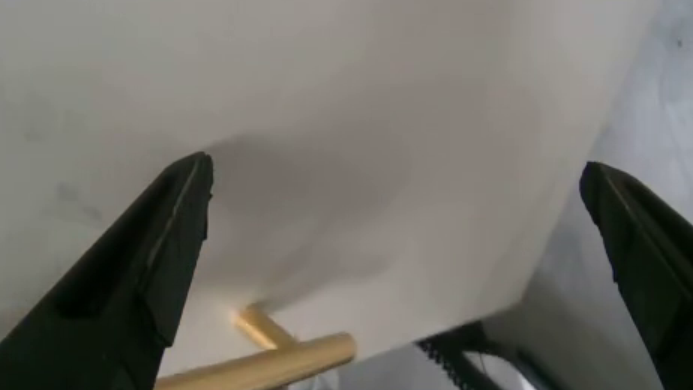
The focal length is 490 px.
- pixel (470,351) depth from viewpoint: 0.528 m
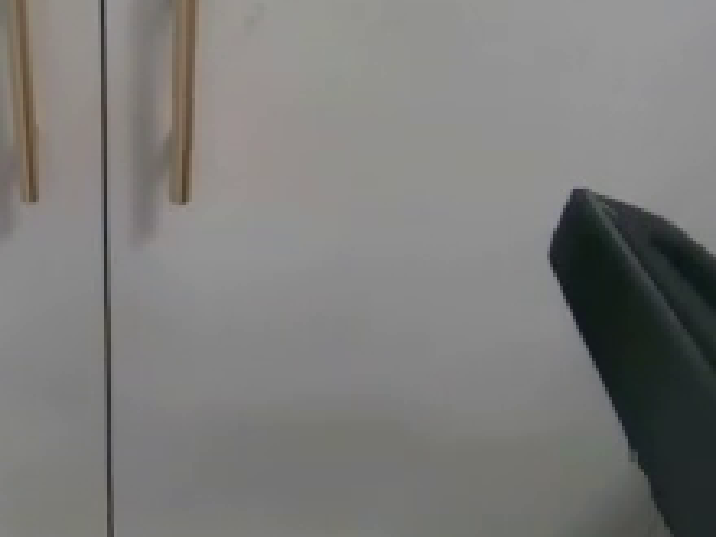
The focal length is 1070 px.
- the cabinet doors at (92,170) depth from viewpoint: 0.575 m
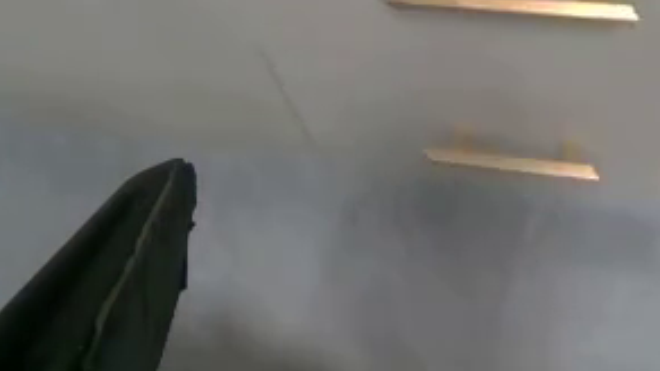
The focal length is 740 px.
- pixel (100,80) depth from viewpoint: 0.714 m
